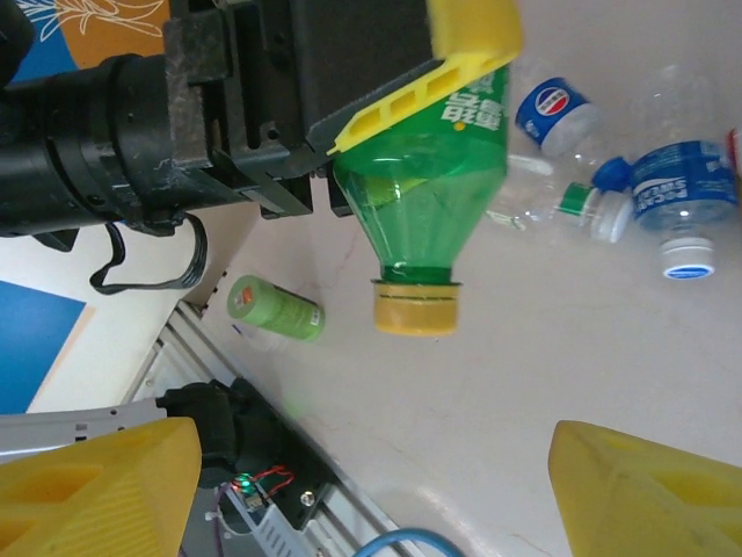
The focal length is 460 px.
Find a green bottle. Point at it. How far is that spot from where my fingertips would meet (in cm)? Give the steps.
Where the fingertips would meet: pixel (375, 441), depth ≈ 9.4 cm
Green bottle: pixel (271, 306), depth ≈ 47.1 cm
Forward = object depth − fingertip depth = 47.1 − 9.4 = 37.7 cm
Right of the fingertips ≈ -10.1 cm
Down from the fingertips ≈ -0.4 cm
Straight-line distance = √(forward² + right² + down²) = √(37.7² + (-10.1)² + (-0.4)²) = 39.0 cm
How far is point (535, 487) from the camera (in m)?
0.358
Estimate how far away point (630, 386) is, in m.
0.343
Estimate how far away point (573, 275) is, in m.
0.393
